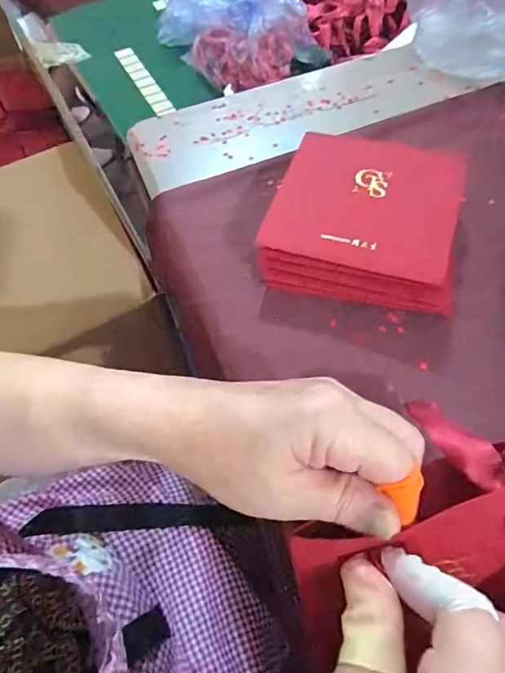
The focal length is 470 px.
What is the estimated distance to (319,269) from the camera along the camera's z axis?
35.6 centimetres

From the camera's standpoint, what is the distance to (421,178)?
14.91 inches

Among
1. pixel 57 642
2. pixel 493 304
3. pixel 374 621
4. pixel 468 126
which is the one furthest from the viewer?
pixel 468 126

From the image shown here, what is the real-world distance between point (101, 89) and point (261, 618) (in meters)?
1.12

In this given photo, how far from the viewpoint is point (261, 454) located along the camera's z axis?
0.19 meters

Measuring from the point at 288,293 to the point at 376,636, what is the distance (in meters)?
0.25

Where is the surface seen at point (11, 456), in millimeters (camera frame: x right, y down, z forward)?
(-138, 69, 272)

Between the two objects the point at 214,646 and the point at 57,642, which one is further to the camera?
the point at 214,646

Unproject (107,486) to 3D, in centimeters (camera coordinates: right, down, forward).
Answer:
(-15.1, 15.7, 49.2)

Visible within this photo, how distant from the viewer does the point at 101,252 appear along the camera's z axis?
0.56 m

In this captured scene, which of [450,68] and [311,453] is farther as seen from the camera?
[450,68]

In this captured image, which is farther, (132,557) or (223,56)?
(223,56)

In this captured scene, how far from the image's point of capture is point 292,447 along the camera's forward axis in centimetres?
19.1

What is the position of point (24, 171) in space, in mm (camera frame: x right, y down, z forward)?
(-230, -167, 479)

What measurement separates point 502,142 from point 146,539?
51.9 cm

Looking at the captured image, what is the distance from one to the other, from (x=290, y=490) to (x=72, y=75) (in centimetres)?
119.8

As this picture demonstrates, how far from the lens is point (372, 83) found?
519 millimetres

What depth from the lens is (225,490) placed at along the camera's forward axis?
195 mm

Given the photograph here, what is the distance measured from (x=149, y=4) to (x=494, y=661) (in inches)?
54.89

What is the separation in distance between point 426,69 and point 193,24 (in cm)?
67.2

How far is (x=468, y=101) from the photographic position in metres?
0.49

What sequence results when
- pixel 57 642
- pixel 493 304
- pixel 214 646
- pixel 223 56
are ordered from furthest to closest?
pixel 223 56, pixel 214 646, pixel 493 304, pixel 57 642

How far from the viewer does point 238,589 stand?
45.3 centimetres
